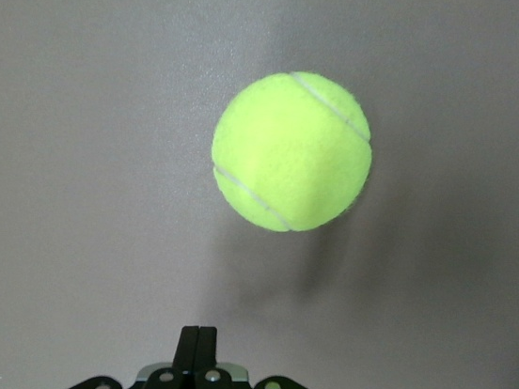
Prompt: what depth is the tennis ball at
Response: 123 mm.

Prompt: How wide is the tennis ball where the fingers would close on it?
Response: 59 mm.

